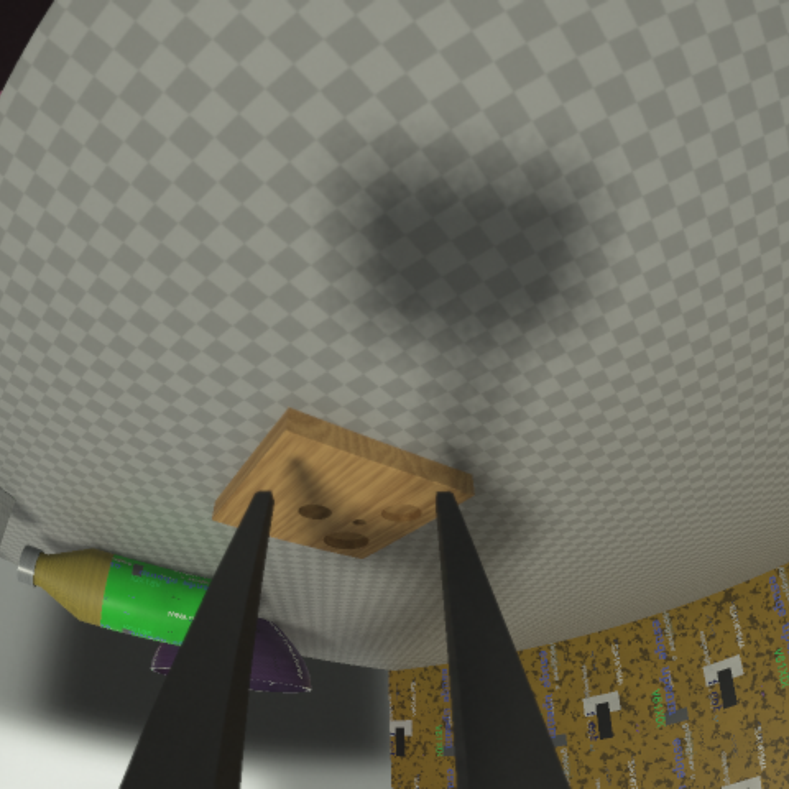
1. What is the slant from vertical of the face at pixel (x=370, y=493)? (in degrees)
90
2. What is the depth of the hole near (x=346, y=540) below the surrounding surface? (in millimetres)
6
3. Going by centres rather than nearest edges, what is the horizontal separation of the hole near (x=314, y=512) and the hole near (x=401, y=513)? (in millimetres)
41
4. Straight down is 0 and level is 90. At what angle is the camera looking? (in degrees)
50
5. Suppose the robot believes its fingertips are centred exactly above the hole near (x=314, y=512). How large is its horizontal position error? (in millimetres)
70
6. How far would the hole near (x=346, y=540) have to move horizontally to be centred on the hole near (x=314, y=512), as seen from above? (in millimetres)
37
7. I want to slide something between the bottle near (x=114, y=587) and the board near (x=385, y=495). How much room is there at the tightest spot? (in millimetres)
115
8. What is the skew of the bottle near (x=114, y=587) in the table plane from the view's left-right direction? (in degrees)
29
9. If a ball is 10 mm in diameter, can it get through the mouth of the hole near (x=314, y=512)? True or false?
true
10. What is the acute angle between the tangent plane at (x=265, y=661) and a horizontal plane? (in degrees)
72
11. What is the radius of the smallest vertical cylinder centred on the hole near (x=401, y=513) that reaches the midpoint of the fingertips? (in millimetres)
71
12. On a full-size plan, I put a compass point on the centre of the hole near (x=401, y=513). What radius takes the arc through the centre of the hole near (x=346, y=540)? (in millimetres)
44
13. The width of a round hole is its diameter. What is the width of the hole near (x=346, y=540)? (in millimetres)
24
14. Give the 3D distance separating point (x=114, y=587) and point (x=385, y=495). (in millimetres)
220
